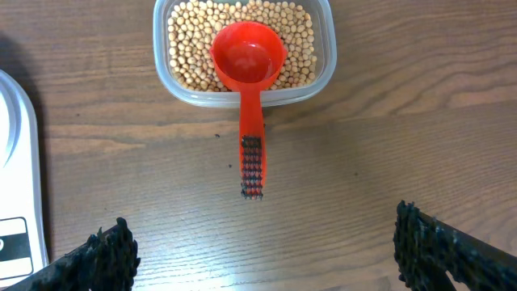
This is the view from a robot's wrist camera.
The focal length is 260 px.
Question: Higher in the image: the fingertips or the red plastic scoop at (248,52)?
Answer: In the image, the red plastic scoop at (248,52) appears higher than the fingertips.

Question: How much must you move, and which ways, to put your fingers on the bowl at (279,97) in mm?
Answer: Should be 19 mm right, 14 mm up and 150 mm forward.

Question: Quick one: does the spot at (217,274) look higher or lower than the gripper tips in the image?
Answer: In the image, the spot at (217,274) appears lower than the gripper tips.

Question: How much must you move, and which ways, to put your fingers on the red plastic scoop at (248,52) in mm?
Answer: Should be 8 mm left, 48 mm up and 181 mm forward.

